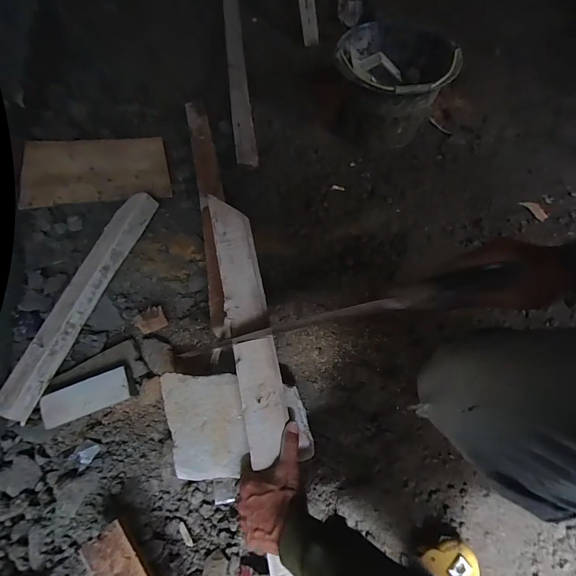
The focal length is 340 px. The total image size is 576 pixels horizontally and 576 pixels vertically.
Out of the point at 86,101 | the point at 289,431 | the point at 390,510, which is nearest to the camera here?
the point at 289,431

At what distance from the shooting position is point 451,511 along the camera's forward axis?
50.7 cm

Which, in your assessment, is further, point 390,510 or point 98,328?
point 98,328

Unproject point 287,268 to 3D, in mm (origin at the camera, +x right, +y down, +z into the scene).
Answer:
(0, -41, 706)

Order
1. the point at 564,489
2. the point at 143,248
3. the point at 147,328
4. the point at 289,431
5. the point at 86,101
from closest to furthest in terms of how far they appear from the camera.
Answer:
1. the point at 564,489
2. the point at 289,431
3. the point at 147,328
4. the point at 143,248
5. the point at 86,101

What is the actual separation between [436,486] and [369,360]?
0.708ft

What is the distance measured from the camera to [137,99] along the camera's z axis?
1104 mm

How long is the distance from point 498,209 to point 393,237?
0.903 ft

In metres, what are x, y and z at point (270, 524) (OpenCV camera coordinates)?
(-0.020, 0.275, 0.393)

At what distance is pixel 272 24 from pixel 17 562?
5.175 feet

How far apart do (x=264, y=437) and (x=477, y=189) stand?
2.476ft

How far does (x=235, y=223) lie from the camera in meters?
0.555

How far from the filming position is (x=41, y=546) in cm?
49.7

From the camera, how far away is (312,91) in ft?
3.207

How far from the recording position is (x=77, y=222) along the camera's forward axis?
745 millimetres

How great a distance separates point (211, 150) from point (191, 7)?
0.898m

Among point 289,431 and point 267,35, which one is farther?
point 267,35

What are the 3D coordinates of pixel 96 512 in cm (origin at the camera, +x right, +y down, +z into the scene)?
(-29.0, 34.1, 51.2)

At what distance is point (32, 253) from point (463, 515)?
93.6 centimetres

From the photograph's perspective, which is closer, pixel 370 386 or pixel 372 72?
pixel 370 386

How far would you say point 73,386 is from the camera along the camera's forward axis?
1.860 ft

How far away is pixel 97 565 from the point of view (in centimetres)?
42.7

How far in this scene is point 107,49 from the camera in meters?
1.073
